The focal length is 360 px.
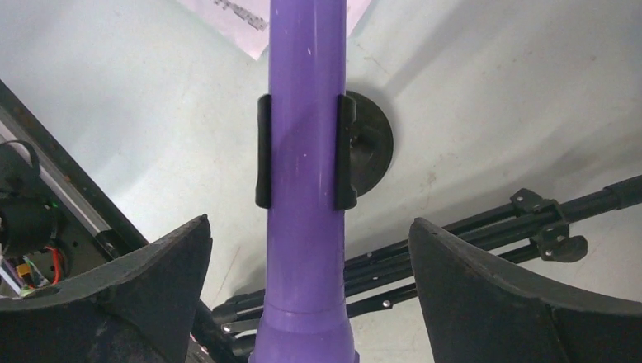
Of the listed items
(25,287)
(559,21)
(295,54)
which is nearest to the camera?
(295,54)

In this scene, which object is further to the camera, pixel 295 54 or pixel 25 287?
pixel 25 287

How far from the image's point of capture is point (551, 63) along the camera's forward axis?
345 mm

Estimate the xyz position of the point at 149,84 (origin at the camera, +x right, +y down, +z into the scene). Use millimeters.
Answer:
(-188, -106, 384)

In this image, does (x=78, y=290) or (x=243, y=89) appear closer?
(x=78, y=290)

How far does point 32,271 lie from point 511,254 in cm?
50.9

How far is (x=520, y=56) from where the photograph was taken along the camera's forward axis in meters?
0.347

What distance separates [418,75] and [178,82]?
253mm

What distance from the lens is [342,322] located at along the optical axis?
14.9 cm

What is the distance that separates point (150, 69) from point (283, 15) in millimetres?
308

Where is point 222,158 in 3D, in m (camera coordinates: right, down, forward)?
(-0.105, -0.024, 0.378)

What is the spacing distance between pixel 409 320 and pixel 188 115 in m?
0.316

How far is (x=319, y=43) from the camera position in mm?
134

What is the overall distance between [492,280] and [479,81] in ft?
1.034

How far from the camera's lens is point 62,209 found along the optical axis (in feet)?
1.281

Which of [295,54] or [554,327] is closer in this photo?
[554,327]

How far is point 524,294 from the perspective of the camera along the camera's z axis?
74mm

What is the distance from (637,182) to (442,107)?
0.172m

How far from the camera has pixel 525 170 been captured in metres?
0.349

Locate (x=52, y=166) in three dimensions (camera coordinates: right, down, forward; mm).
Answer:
(-310, -18, 400)

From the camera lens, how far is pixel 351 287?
32.9cm

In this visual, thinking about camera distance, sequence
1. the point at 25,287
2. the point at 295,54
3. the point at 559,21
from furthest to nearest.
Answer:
the point at 25,287, the point at 559,21, the point at 295,54

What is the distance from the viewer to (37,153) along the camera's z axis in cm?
39.8
